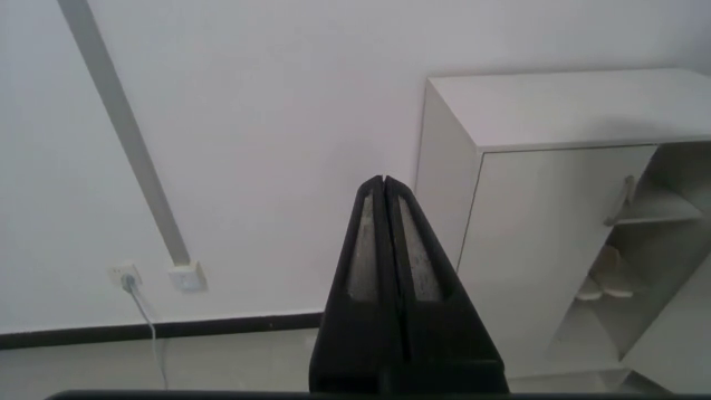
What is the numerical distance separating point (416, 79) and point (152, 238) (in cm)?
66.0

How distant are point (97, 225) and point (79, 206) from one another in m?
0.05

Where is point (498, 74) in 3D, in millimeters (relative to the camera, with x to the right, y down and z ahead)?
(268, -237, 687)

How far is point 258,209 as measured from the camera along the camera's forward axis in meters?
0.79

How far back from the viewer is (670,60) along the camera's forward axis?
71.7 centimetres

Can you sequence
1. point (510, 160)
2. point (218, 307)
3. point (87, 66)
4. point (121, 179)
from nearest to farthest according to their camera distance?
point (510, 160)
point (87, 66)
point (121, 179)
point (218, 307)

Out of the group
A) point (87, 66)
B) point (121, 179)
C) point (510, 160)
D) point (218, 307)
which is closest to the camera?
point (510, 160)

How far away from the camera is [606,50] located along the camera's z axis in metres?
0.69

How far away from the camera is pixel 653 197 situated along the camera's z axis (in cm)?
70.0

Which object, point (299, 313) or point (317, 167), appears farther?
point (299, 313)

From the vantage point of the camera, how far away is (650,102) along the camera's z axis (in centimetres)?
58.3

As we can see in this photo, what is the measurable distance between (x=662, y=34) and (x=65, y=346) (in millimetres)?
1578

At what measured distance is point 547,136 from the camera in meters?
0.47

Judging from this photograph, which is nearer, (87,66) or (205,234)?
(87,66)

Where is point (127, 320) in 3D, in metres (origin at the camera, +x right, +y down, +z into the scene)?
(-0.609, 0.320, 0.950)

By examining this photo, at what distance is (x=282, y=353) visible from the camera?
0.98 m

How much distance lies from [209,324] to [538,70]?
3.253ft

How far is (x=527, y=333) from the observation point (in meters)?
0.73

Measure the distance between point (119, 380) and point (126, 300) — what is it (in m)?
0.21

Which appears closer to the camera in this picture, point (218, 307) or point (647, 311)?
point (647, 311)

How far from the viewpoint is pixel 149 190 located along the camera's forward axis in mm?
722

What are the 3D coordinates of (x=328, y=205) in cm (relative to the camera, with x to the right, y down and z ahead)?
(-6.1, 1.1, 80.4)

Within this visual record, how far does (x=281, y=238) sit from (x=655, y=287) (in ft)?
2.61
